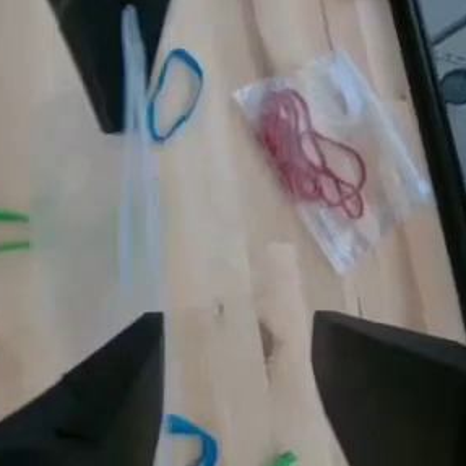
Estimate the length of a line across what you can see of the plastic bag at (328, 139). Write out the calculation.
Actual size ≈ 15.9 cm
Endpoints: (289, 74), (385, 234)
Size in the image = √((385 − 289)² + (234 − 74)²) = 187 px
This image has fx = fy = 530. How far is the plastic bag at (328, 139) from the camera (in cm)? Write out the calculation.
Depth = focal length × actual size ÷ size in the image = 530 × 15.9 ÷ 187 = 45.1 cm
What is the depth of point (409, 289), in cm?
45.4
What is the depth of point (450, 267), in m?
0.487
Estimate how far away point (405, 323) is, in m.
0.441
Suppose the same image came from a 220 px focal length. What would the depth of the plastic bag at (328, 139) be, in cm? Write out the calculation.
Depth = focal length × actual size ÷ size in the image = 220 × 15.9 ÷ 187 = 18.7 cm
